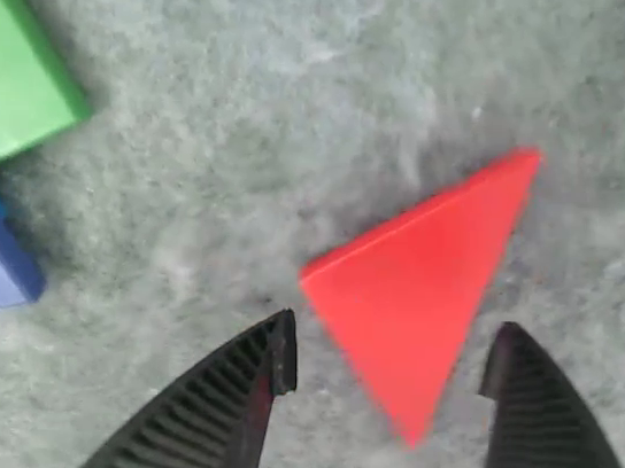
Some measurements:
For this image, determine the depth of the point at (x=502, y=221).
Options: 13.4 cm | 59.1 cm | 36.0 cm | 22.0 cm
13.4 cm
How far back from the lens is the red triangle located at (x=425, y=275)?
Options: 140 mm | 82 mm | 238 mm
140 mm
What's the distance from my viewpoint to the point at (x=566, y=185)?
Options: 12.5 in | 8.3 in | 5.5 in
5.5 in
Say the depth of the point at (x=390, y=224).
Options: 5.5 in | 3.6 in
5.5 in
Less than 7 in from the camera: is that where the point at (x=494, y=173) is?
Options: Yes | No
Yes
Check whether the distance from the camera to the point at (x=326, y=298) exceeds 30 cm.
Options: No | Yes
No
